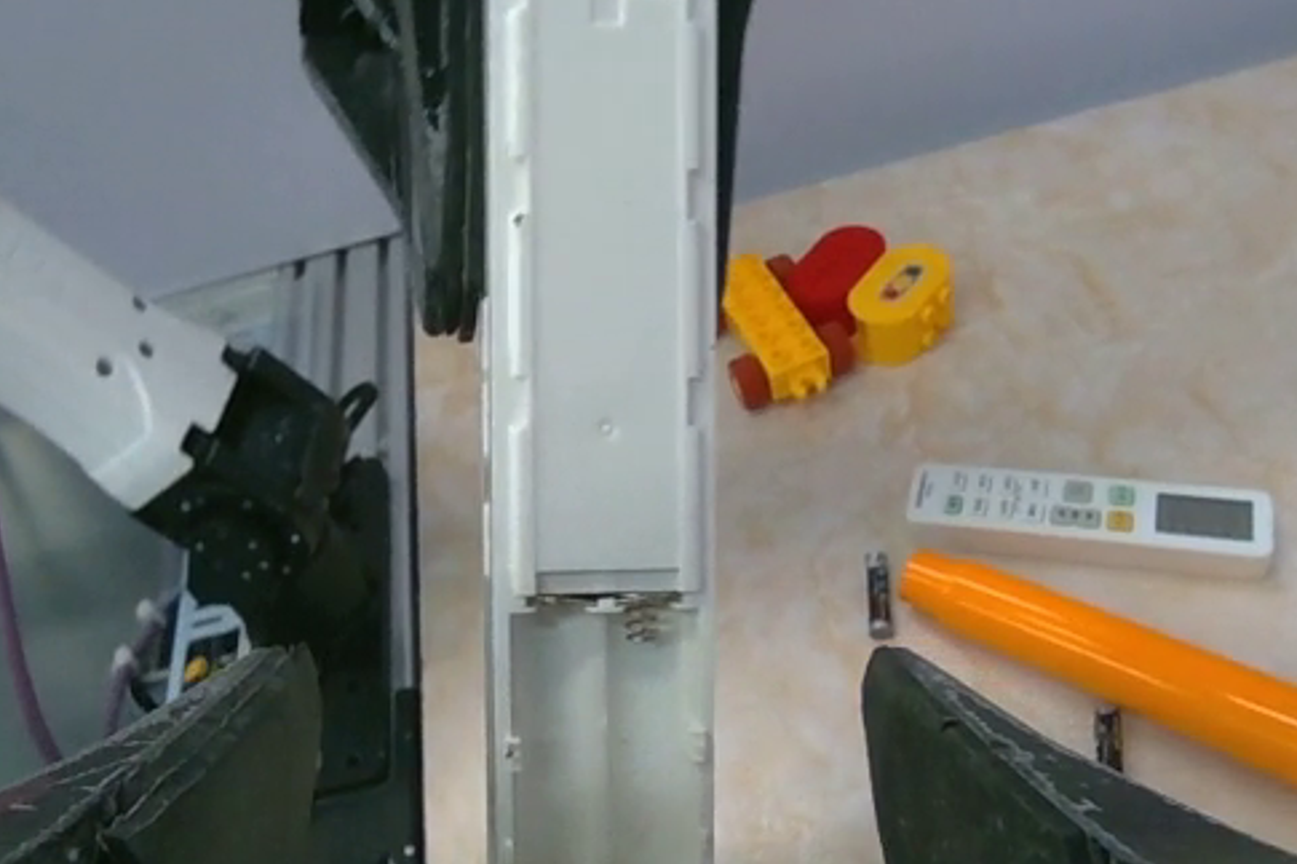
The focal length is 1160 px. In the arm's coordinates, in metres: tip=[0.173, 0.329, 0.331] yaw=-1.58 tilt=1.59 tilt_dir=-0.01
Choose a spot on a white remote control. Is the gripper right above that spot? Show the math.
White remote control: at (597, 405)
Going straight down, the gripper lands at: (582, 678)
Error right in the image ≈ 0.007 m
Error up in the image ≈ 0.022 m
Image right, in the arm's axes = (cos(yaw), sin(yaw)) = (cos(-1.58), sin(-1.58)) = (-0.009, -1.000)
Image up, in the arm's axes = (-sin(yaw), cos(yaw)) = (1.000, -0.009)
Move = error right × image right + error up × image up = 0.007 × (-0.009, -1.000) + 0.022 × (1.000, -0.009) = (0.022, -0.007) m
Target = tip + move = (0.173, 0.329) + (0.022, -0.007) = (0.195, 0.322) m
Length of the move = √(0.022² + (-0.007)²) = 0.023 m
Lined up (within 0.02 m)? 0.023 ≥ 0.02, so no
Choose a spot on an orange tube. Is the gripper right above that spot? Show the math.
Orange tube: at (1220, 702)
Going straight down, the gripper lands at: (582, 678)
Error right in the image ≈ 0.178 m
Error up in the image ≈ 0.144 m (as if seen from straight overhead; perspective puts the point's pixel below the landing spot)
Image right, in the arm's axes = (cos(yaw), sin(yaw)) = (cos(-1.58), sin(-1.58)) = (-0.009, -1.000)
Image up, in the arm's axes = (-sin(yaw), cos(yaw)) = (1.000, -0.009)
Move = error right × image right + error up × image up = 0.178 × (-0.009, -1.000) + 0.144 × (1.000, -0.009) = (0.142, -0.179) m
Target = tip + move = (0.173, 0.329) + (0.142, -0.179) = (0.315, 0.150) m
Length of the move = √(0.142² + (-0.179)²) = 0.228 m
Lined up (within 0.02 m)? 0.228 ≥ 0.02, so no
